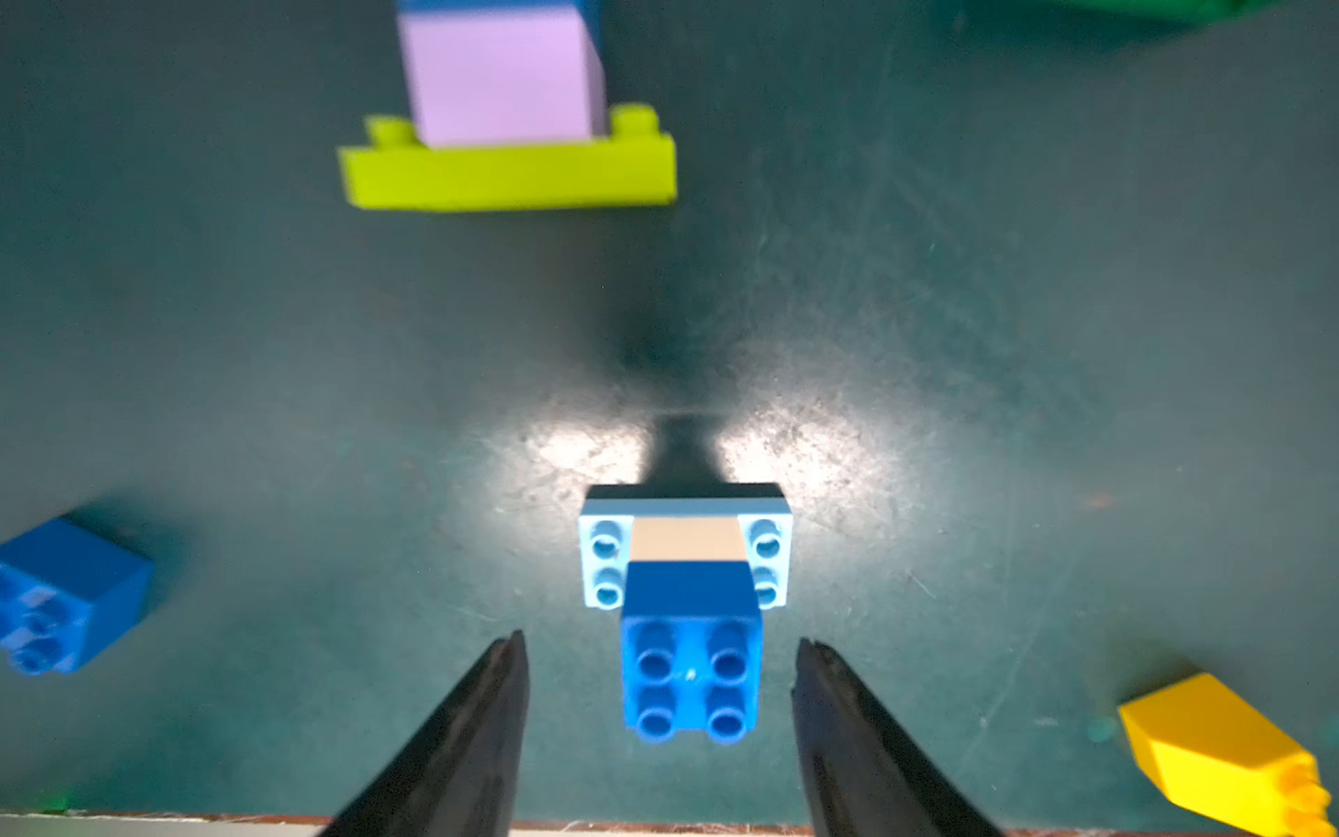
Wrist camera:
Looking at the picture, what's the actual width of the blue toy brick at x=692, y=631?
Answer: 1.2 inches
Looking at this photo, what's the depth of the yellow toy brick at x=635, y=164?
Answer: 3.5 inches
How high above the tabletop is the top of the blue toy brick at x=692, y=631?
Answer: 2.1 inches
